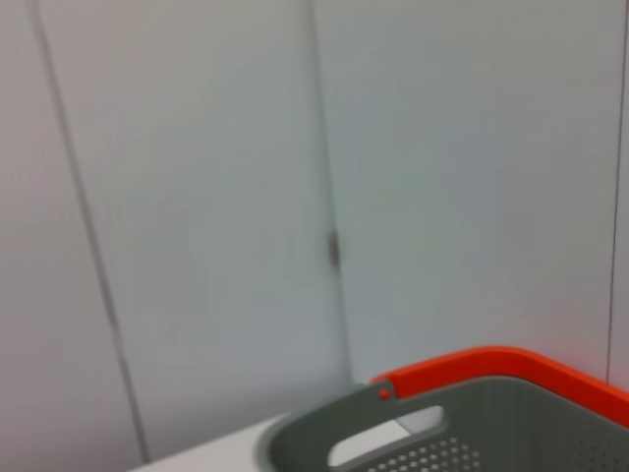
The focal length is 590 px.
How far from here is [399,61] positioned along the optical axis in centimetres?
60.9

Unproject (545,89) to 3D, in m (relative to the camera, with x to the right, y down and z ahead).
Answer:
(0.171, -0.113, 0.455)

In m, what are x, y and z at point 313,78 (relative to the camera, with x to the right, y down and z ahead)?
(-0.009, -0.195, 0.726)

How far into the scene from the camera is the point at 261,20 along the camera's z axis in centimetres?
68.8

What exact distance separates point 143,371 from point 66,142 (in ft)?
1.011

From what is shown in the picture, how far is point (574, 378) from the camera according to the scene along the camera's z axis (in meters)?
0.461

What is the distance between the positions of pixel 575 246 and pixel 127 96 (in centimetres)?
49.4

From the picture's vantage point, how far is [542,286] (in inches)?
19.51

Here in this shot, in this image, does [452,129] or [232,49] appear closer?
[452,129]

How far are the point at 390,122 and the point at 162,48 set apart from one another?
267mm

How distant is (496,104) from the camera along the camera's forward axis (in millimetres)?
513

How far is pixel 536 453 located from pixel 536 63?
1.066 ft

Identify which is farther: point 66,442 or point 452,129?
point 66,442

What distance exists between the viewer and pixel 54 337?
737 millimetres

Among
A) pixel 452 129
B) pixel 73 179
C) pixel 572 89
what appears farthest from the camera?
pixel 73 179

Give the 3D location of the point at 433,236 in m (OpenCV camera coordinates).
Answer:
(0.119, -0.002, 0.626)

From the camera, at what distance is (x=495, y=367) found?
1.682 feet

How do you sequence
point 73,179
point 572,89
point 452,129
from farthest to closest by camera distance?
point 73,179, point 452,129, point 572,89

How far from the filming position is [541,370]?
488 mm

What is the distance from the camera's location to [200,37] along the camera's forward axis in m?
0.677

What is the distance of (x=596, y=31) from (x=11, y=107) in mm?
570

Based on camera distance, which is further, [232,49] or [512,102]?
[232,49]

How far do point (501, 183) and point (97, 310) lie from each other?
507 millimetres
